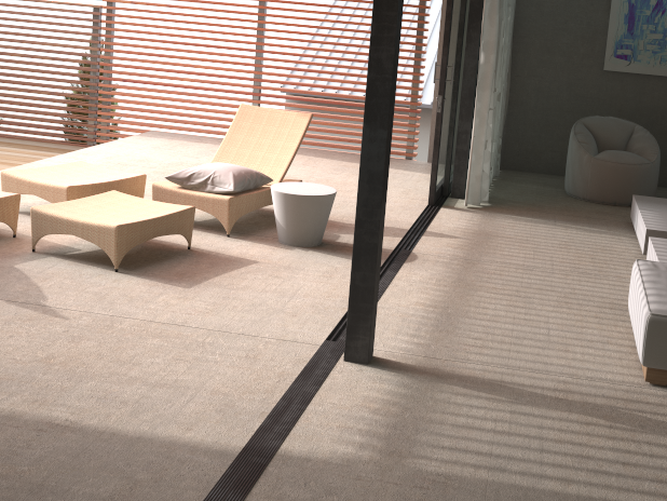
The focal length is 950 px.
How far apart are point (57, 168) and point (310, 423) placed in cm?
424

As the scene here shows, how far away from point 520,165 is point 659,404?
6446 mm

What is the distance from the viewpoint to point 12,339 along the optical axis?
482 centimetres

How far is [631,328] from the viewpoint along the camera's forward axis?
5.50 metres

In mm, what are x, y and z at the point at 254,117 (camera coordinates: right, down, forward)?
(-655, -1101, 7889)

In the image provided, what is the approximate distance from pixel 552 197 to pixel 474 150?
1.30 meters

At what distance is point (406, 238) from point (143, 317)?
257 centimetres

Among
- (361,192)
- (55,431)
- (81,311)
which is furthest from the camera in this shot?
(81,311)

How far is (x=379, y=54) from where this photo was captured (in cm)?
435

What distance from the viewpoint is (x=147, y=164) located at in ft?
31.1

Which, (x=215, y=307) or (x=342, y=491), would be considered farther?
(x=215, y=307)

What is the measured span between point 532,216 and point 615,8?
314cm

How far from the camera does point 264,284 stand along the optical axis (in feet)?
19.5

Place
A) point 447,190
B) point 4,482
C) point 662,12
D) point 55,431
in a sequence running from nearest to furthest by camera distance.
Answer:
point 4,482 → point 55,431 → point 447,190 → point 662,12

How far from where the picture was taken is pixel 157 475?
11.9 ft

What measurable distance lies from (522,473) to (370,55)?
1941 millimetres

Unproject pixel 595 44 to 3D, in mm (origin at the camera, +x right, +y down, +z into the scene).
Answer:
(2877, -2249, 10144)

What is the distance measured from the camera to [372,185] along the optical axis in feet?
14.8

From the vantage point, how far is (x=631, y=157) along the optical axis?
9.07 metres

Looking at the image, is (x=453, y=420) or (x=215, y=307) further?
(x=215, y=307)

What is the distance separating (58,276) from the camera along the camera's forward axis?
582cm

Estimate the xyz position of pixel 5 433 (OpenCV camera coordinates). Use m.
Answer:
(-1.24, 0.69, 3.88)

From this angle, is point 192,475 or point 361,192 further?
point 361,192
